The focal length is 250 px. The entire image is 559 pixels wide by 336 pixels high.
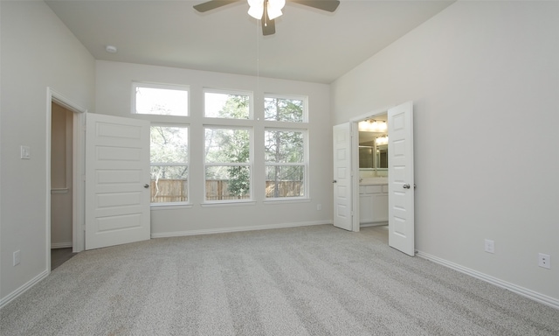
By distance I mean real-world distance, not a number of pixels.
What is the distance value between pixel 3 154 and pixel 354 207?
14.7ft

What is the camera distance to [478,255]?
8.36 ft

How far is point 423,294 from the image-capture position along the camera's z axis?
2174 millimetres

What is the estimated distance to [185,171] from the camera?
14.4 ft

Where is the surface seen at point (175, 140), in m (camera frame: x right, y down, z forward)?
(-1.85, -0.49, 4.39)

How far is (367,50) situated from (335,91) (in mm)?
1285

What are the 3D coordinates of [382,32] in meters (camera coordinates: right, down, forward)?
(1.37, -1.81, 3.29)

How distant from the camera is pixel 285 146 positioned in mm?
5008

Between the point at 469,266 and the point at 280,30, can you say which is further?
the point at 280,30

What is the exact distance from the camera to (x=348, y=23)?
3.05 meters

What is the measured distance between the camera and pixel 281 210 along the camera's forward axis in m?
4.84

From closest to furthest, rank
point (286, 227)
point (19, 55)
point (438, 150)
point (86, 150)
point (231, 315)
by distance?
point (231, 315)
point (19, 55)
point (438, 150)
point (86, 150)
point (286, 227)

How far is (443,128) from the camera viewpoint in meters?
2.90

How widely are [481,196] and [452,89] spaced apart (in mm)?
1204

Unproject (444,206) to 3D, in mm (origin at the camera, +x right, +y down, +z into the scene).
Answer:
(1943, 459, 2904)

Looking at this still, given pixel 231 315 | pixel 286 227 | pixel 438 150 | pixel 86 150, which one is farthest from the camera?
pixel 286 227

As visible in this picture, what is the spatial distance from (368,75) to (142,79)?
3787mm

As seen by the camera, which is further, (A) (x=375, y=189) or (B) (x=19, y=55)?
(A) (x=375, y=189)

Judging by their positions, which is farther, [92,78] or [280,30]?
[92,78]

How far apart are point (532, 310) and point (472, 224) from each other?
2.77ft

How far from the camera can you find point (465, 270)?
8.66ft

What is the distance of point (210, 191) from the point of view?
4.55m

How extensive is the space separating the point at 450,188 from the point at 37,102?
4.54 m
